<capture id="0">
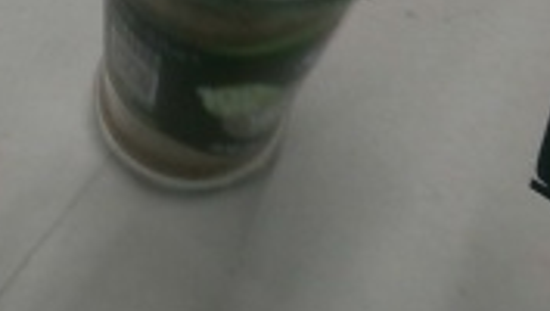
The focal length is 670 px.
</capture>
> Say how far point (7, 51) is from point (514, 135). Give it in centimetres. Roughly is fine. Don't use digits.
Eleven centimetres.
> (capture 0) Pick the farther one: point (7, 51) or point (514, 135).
Point (514, 135).
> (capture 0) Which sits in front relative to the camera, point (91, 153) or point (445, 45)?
Point (91, 153).
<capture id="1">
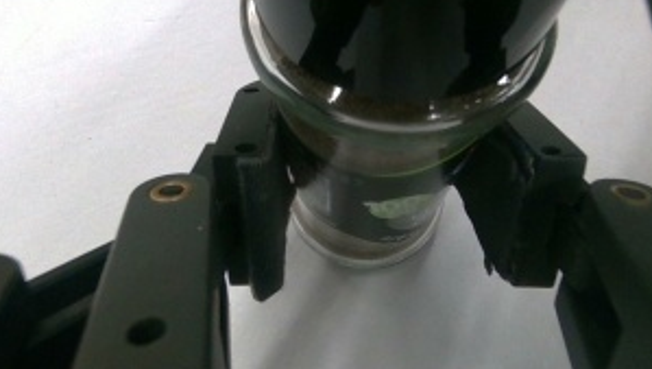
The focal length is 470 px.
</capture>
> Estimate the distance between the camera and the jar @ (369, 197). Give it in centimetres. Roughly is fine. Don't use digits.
Seven centimetres.
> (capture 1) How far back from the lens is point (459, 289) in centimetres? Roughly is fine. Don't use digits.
Twelve centimetres.
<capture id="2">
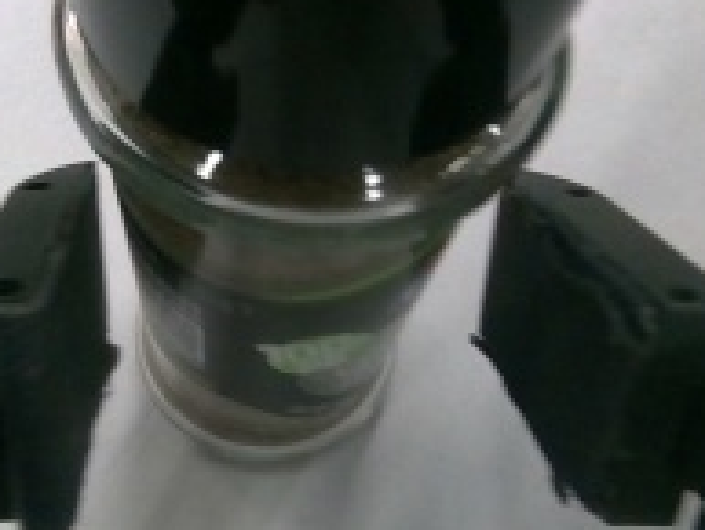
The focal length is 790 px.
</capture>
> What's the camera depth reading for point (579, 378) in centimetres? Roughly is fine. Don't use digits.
Eight centimetres.
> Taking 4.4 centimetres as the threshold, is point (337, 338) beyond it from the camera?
Yes.
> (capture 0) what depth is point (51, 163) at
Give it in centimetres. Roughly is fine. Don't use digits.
Thirteen centimetres.
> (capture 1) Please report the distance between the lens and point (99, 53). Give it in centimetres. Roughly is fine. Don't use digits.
Fifteen centimetres.
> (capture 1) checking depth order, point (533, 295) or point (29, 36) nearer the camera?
Point (533, 295).
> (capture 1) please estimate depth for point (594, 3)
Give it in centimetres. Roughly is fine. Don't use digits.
Sixteen centimetres.
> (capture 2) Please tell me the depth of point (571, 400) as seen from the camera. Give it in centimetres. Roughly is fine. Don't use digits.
Eight centimetres.
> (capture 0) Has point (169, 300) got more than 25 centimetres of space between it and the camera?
No.
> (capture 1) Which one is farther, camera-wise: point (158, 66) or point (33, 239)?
Point (158, 66).
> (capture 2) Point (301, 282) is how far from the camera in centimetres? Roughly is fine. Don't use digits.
Seven centimetres.
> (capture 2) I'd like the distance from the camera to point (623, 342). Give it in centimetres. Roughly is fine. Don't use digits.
Seven centimetres.
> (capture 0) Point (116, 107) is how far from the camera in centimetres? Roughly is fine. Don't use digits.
Twelve centimetres.
